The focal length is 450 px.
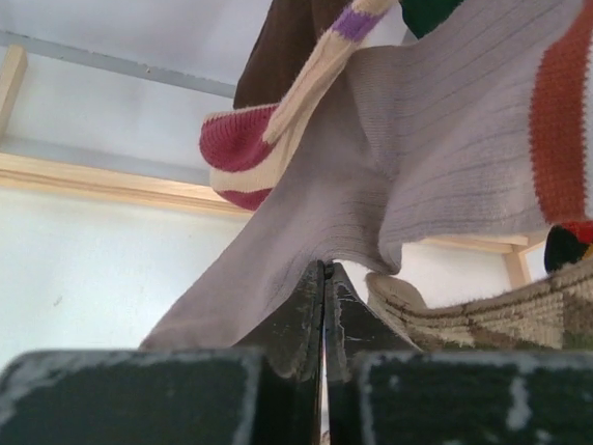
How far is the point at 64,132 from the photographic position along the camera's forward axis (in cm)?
44.3

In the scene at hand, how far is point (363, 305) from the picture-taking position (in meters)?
0.10

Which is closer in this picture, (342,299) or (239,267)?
(342,299)

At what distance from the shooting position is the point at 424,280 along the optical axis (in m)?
0.52

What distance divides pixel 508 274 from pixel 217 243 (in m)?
0.38

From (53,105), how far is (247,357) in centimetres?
49.3

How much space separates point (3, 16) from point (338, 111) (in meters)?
0.43

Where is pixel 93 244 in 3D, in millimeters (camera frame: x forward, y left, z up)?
(407, 179, -19)

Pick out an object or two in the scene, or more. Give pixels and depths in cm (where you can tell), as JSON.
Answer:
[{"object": "base rail", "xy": [95, 172], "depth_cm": 39.4}, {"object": "grey ribbed sock", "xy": [448, 145]}]

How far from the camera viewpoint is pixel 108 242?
412 millimetres

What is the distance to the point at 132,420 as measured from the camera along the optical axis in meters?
0.03

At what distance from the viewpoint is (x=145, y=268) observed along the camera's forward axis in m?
0.41

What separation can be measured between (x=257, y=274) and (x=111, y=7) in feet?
1.26

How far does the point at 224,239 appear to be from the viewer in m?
0.45

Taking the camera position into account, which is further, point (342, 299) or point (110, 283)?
point (110, 283)

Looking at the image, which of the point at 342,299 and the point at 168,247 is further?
the point at 168,247

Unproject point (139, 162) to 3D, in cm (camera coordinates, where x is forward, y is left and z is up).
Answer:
(45.5, 15.5, 6.0)

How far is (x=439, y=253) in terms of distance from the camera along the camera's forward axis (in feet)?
1.77
